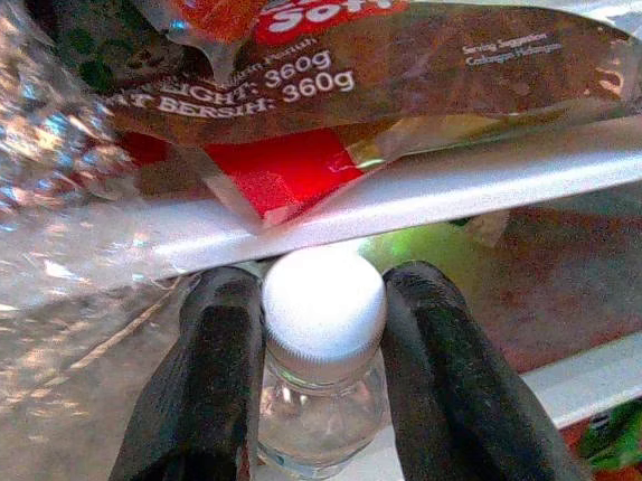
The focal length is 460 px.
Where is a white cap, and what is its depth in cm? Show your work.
Position in the image: (323, 293)
Endpoints: (324, 247), (324, 383)
Span in the image = 383 - 247 = 136 px
Actual span ≈ 3.0 cm
Distance from the camera = focal length · actual span / span in the image = 460 · 3.0 / 136 = 10.1 cm
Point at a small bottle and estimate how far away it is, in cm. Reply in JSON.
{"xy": [319, 433], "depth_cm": 12.6}
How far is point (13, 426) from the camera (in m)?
0.098
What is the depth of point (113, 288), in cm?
9.6
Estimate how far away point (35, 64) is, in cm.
8.9
